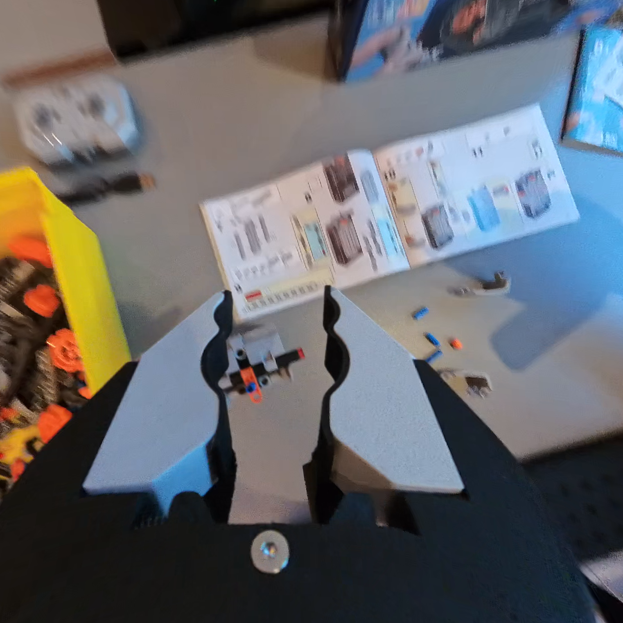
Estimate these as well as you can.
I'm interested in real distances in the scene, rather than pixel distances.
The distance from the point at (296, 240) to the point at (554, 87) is 12.5 inches.
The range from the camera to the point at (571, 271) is 14.4 inches.
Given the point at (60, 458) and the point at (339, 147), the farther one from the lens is the point at (339, 147).
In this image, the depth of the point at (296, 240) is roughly 13.0 inches.
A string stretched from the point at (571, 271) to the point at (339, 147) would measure 10.6 inches.
